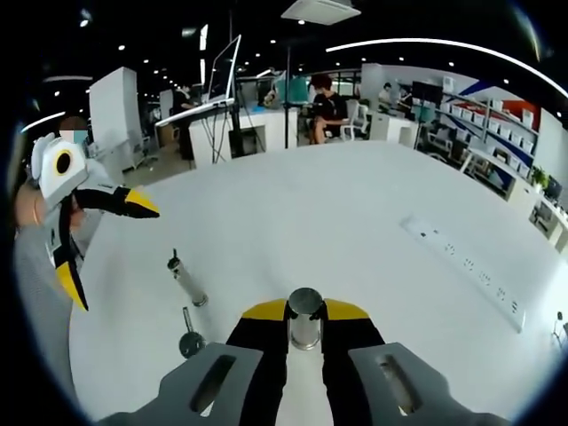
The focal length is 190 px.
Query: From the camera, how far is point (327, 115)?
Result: 195.6 cm
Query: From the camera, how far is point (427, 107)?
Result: 259.3 cm
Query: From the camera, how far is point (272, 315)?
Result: 8.7 cm
